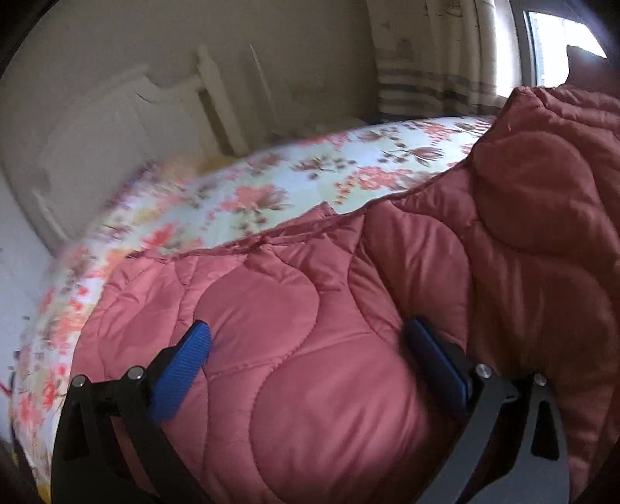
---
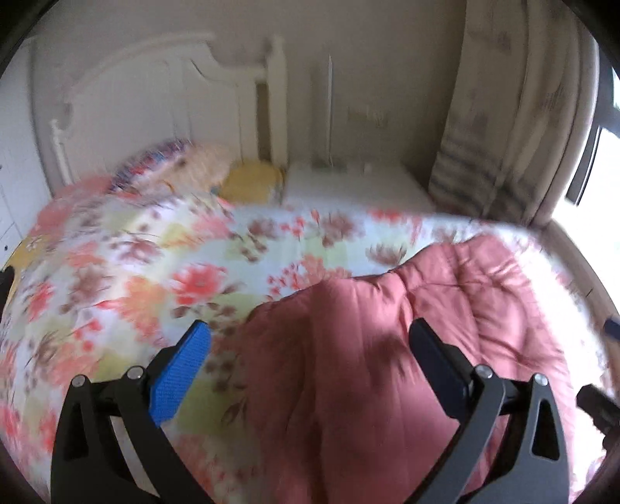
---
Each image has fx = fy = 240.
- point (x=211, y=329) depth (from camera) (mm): 239
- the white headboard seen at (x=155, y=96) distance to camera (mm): 712
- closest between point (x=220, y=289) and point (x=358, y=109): point (x=220, y=289)
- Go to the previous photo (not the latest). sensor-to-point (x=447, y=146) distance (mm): 290
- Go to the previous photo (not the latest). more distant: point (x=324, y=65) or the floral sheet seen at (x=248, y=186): point (x=324, y=65)
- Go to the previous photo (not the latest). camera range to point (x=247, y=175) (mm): 355
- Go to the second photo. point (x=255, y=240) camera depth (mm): 346
